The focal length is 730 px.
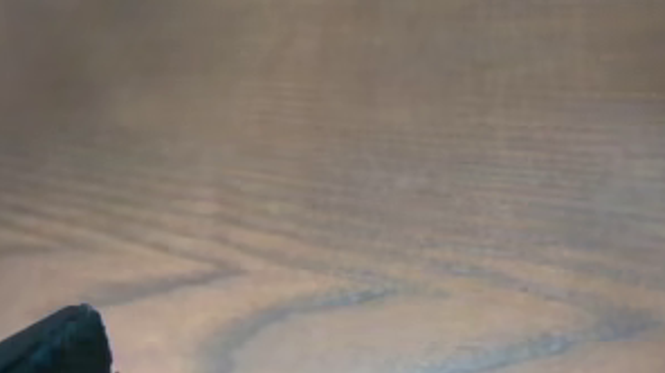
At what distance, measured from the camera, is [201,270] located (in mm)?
386

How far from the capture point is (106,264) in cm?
41.3

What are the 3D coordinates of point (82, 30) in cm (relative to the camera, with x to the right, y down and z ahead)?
(-15.5, -9.9, 47.7)

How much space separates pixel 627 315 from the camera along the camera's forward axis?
0.959 feet

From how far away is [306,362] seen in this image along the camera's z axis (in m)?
0.347

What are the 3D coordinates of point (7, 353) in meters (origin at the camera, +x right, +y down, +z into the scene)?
(-0.036, 0.018, 0.091)

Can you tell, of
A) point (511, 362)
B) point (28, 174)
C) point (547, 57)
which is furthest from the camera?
point (28, 174)

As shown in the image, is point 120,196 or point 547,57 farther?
point 120,196

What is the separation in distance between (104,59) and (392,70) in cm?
18.8

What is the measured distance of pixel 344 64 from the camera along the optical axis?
389 mm

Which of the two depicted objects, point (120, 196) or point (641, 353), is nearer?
point (641, 353)

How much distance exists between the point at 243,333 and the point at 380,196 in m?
0.091

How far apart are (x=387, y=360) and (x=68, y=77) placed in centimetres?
27.0

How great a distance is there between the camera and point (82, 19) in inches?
18.90

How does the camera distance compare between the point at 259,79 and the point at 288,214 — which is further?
the point at 259,79

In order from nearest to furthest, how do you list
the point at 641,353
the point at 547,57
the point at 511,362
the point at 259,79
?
the point at 641,353
the point at 511,362
the point at 547,57
the point at 259,79

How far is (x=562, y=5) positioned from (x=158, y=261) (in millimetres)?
244

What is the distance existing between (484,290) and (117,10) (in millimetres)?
293

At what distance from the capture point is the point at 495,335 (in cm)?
31.4

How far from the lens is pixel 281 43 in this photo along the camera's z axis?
1.342 feet

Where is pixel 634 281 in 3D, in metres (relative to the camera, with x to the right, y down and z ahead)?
(0.126, 0.040, 0.295)

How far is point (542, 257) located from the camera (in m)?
0.315
